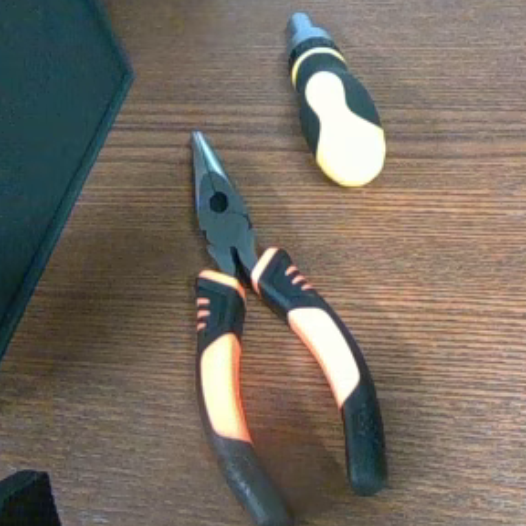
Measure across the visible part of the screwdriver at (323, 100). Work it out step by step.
Physical span ≈ 2.5 cm
Endpoints: (300, 111), (360, 85)
Span in pixels = √((360 - 300)² + (111 - 85)²) = 65 px
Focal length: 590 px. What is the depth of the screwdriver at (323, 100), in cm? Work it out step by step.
Distance from the camera = focal length · physical span / span in pixels = 590 · 2.5 / 65 = 22.7 cm
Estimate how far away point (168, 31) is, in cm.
30.8
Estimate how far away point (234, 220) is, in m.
0.22
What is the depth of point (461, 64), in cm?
27.0
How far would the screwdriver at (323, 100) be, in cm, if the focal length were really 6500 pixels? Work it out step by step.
Distance from the camera = focal length · physical span / span in pixels = 6500 · 2.5 / 65 = 250.0 cm
